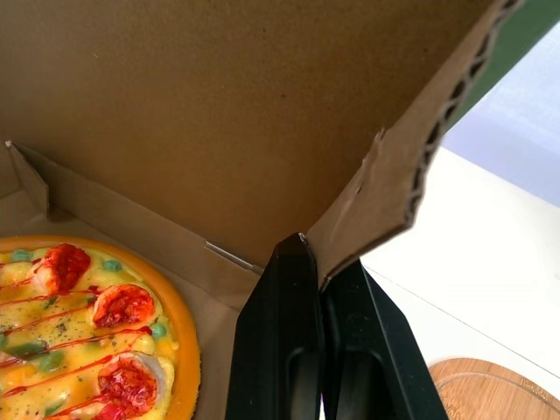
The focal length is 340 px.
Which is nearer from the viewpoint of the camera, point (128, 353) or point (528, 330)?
point (128, 353)

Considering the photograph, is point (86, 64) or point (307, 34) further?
point (86, 64)

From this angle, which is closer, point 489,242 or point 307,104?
point 307,104

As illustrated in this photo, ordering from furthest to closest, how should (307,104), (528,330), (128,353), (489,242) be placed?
(489,242)
(528,330)
(128,353)
(307,104)

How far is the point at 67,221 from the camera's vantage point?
237 millimetres

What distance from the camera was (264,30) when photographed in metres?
0.084

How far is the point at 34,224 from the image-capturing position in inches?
9.05

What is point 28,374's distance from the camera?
154mm

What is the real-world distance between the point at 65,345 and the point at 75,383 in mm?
20

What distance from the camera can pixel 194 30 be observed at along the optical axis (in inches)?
3.69

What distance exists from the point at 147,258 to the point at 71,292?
5.4 centimetres

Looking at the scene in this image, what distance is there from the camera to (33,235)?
21.2 centimetres

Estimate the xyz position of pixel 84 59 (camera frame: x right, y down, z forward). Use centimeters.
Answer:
(-7.0, -5.4, 12.3)

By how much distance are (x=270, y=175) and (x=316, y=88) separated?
0.039 metres

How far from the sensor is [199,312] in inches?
8.71

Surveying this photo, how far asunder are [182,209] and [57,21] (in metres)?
0.092

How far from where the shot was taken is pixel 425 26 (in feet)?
0.220

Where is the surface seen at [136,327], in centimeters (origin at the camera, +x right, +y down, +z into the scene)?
(-7.4, 6.0, 18.0)

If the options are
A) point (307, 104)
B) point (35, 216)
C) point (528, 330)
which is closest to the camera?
point (307, 104)

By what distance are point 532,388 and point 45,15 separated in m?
0.376

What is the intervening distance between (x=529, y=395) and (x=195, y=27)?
0.334m

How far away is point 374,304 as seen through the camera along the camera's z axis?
6.6cm

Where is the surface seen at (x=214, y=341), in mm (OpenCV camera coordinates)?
(-40, 80, 214)
